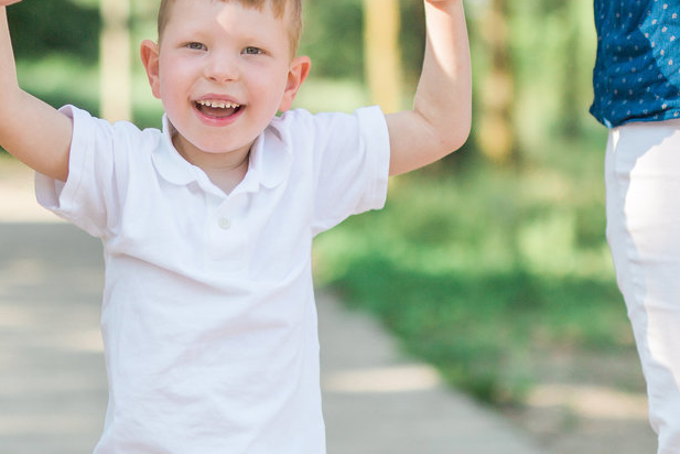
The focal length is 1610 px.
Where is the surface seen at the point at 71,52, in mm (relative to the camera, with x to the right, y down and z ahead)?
(-6063, -3941, 35983)

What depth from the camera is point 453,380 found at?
7.10 m

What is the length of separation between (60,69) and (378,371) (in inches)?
1325

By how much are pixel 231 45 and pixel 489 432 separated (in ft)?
13.1

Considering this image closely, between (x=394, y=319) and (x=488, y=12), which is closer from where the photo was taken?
(x=394, y=319)

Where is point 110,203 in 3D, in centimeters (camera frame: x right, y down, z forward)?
(-34, -3, 237)

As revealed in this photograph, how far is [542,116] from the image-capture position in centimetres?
3696

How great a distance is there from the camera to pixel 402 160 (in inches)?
101

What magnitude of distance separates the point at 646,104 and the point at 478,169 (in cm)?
1348

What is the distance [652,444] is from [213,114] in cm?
402

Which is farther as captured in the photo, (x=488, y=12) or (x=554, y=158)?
(x=554, y=158)

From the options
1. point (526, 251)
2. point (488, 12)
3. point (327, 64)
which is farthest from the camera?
point (327, 64)

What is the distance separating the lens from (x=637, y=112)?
2476 mm

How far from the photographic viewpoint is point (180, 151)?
246cm

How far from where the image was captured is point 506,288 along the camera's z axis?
31.7ft

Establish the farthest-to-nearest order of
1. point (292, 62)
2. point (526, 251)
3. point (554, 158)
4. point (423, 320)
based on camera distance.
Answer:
point (554, 158), point (526, 251), point (423, 320), point (292, 62)

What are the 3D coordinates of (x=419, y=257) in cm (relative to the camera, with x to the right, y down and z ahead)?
(53, 20, 1087)

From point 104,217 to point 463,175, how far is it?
41.7ft

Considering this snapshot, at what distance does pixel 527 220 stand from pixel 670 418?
1005 centimetres

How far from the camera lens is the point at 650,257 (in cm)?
248

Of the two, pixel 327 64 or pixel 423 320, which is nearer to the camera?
pixel 423 320

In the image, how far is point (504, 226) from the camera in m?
12.1

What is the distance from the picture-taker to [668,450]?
2.48 m
